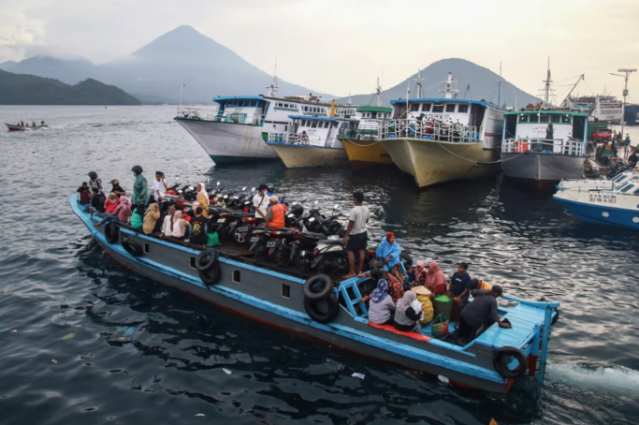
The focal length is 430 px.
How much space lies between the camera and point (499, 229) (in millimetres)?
21036

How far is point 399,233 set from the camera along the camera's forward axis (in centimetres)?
2005

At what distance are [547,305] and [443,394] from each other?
2.70 m

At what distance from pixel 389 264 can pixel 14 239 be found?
1627 centimetres

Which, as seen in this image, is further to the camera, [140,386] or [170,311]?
[170,311]

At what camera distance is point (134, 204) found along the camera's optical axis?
1554 cm

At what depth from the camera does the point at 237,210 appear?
48.3 ft

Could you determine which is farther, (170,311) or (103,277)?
(103,277)

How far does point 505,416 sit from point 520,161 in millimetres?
26310

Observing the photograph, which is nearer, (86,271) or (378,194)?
(86,271)

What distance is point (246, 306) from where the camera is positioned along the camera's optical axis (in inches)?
444

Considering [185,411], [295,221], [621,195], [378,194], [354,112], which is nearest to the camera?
[185,411]

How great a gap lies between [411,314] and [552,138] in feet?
97.2

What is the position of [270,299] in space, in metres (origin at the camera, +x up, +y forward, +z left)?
(-2.18, 10.85, 1.23)

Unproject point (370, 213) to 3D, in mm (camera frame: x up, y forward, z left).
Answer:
(-76, 23850, -2858)

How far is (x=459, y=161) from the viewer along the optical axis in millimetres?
32015

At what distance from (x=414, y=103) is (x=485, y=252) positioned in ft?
69.9

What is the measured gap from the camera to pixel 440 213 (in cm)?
2412

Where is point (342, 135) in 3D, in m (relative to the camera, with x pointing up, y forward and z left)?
(7.88, 43.84, -2.39)

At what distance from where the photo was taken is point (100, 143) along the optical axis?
56316 millimetres

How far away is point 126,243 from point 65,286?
2.35 metres

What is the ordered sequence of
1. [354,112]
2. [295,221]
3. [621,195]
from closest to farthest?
[295,221], [621,195], [354,112]

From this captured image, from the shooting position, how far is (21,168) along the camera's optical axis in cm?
3557
